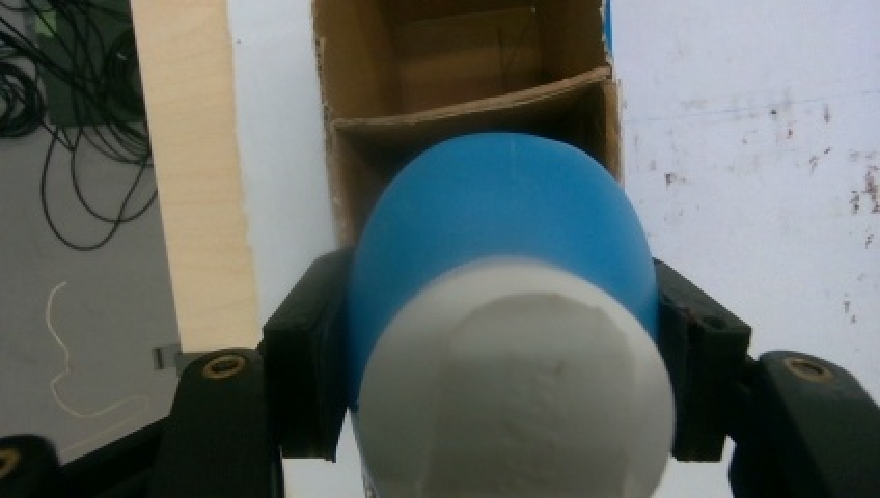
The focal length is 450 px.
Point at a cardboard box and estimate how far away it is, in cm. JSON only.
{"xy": [441, 69], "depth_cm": 29.9}
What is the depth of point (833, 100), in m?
0.28
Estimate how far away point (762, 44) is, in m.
0.29
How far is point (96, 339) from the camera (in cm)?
108.6
